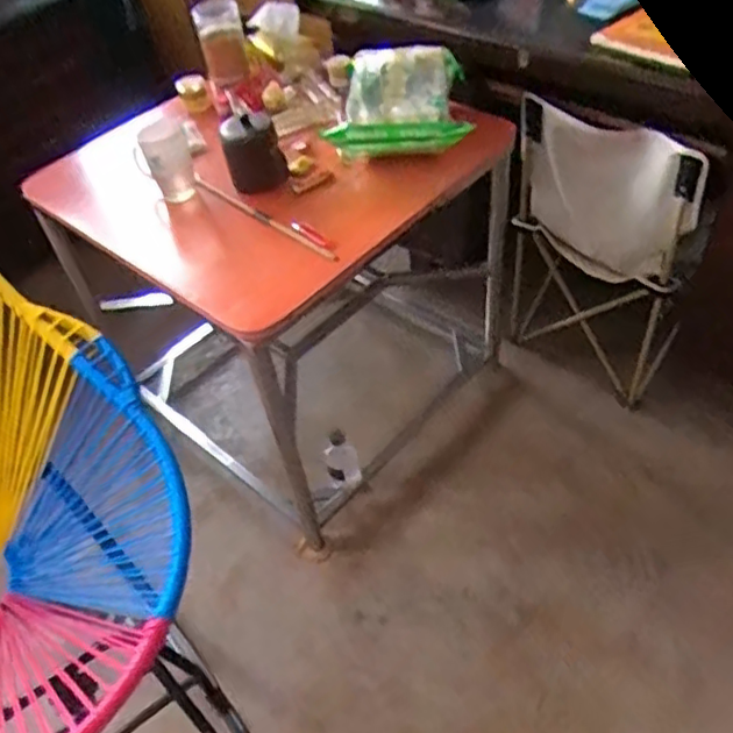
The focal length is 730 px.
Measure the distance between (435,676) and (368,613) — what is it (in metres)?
0.170

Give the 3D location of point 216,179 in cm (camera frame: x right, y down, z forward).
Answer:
(-28.8, -36.0, 139.8)

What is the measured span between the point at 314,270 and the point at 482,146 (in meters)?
0.355

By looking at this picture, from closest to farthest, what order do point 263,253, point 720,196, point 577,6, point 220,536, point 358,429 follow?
1. point 263,253
2. point 720,196
3. point 577,6
4. point 220,536
5. point 358,429

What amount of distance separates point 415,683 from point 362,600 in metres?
0.180

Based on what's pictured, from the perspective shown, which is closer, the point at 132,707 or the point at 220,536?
the point at 132,707

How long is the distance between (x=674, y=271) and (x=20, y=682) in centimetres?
127.7

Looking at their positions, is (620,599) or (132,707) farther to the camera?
(620,599)

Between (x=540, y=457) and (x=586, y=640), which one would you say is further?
(x=540, y=457)

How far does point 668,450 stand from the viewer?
1.666 meters

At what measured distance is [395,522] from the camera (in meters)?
1.457

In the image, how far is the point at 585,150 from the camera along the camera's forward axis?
132.9 cm

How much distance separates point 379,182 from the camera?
49.24 inches

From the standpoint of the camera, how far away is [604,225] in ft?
4.579

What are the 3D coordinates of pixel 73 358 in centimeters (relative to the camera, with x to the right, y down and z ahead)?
(-46.9, -1.2, 116.3)

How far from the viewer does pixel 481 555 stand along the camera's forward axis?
4.582 feet

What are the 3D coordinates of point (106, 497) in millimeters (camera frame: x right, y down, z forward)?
(-422, 212, 1177)

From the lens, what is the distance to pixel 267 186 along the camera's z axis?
4.061ft

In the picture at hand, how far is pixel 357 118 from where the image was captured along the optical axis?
1.233 meters

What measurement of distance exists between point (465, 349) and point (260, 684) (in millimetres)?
848

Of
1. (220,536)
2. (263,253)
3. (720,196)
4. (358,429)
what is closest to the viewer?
(263,253)

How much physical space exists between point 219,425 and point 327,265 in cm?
77.5

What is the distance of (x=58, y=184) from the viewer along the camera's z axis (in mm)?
1380
